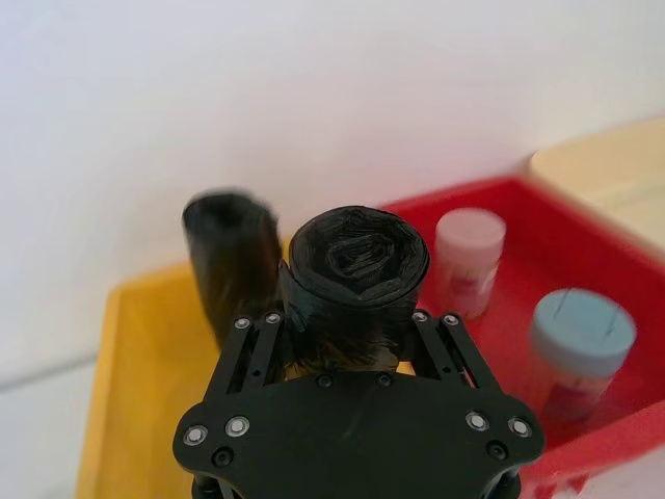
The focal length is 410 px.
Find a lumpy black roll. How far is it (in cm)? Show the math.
Location: (230, 228)
Endpoints: (194, 273), (281, 255)
Size in the image = √((281 - 194)² + (273 - 255)²) = 89 px
Real size ≈ 4.9 cm
Distance from the camera = focal length × real size / size in the image = 410 × 4.9 / 89 = 22.6 cm
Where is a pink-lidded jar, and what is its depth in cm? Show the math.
Location: (470, 233)
Endpoints: (435, 257), (497, 267)
Size in the image = √((497 - 435)² + (267 - 257)²) = 63 px
Real size ≈ 4.9 cm
Distance from the camera = focal length × real size / size in the image = 410 × 4.9 / 63 = 31.9 cm
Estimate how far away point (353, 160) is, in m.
0.350
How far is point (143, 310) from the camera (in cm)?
32.6
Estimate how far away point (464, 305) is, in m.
0.333
